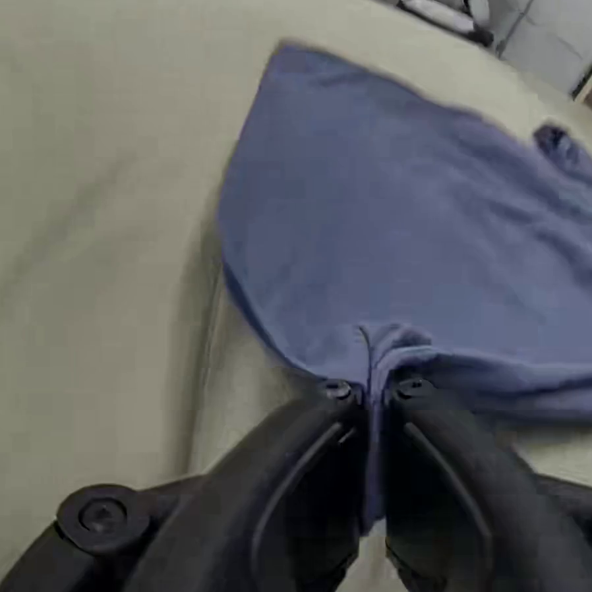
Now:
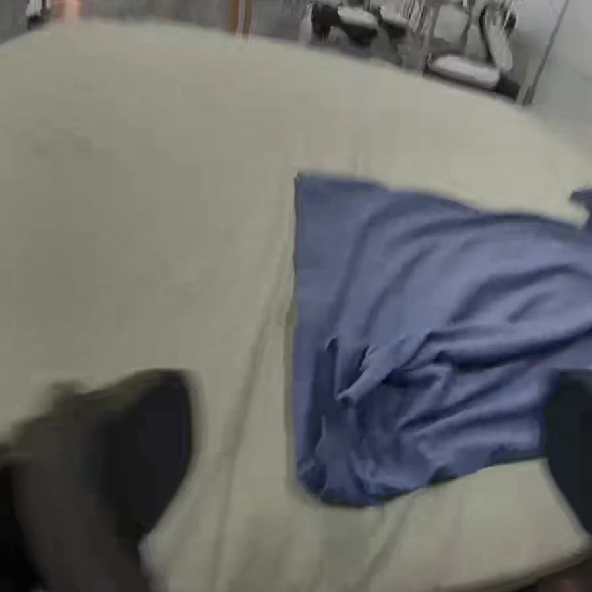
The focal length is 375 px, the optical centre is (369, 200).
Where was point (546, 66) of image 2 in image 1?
[522, 24]
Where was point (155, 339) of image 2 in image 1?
[59, 310]
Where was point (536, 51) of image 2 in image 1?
[515, 7]
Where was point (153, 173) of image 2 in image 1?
[83, 75]
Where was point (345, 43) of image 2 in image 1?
out of view
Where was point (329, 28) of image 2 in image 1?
out of view
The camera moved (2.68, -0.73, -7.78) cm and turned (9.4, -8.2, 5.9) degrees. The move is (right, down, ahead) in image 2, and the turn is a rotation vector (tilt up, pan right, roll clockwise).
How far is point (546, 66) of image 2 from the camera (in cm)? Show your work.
Match in image 1: (522, 24)
Lens distortion: too large to triangulate
Estimated depth ≈ 319.1 cm
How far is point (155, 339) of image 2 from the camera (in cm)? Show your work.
Match in image 1: (59, 310)
Lens distortion: too large to triangulate
Estimated depth ≈ 21.3 cm
